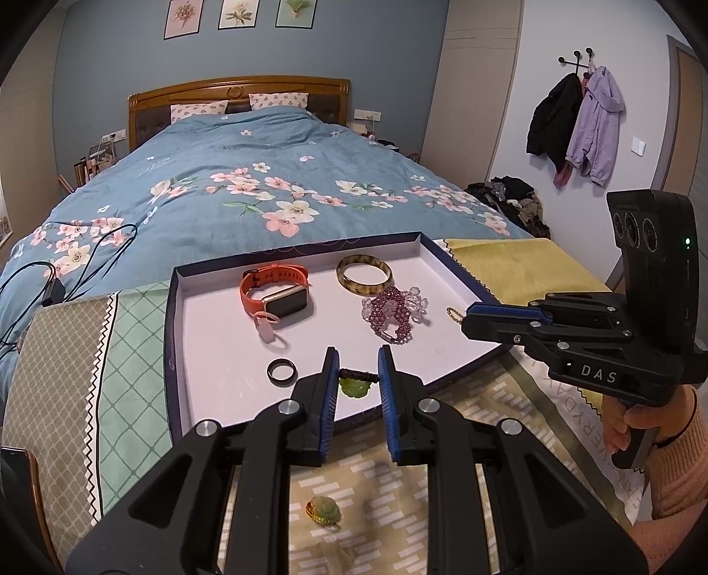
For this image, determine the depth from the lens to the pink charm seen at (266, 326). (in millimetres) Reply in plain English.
219 millimetres.
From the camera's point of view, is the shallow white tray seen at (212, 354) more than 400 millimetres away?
no
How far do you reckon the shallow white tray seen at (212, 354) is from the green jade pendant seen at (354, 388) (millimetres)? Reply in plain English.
Close to 139 millimetres.
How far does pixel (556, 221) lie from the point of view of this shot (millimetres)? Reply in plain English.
Depth: 1369 millimetres.
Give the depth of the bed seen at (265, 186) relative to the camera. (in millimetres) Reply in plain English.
It's 656 millimetres away.
